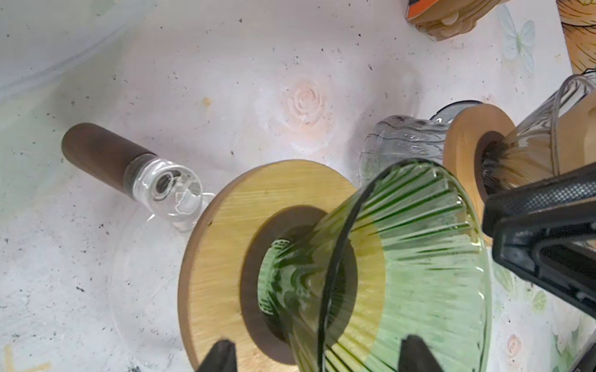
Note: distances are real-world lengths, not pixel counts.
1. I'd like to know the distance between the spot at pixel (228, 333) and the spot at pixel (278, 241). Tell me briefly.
Just about 3.7 centimetres.
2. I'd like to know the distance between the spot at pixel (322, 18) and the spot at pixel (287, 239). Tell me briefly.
Just about 24.1 centimetres.
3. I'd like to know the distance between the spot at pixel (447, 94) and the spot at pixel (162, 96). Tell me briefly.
Just about 31.7 centimetres.
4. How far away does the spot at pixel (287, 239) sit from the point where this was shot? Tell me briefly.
Its depth is about 17.7 centimetres.
